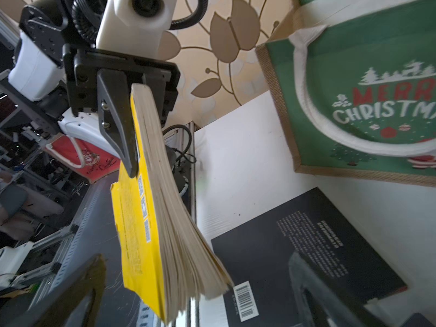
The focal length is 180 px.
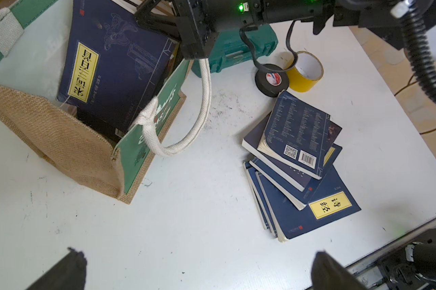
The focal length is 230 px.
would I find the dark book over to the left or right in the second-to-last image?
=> right
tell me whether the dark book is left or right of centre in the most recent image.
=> left
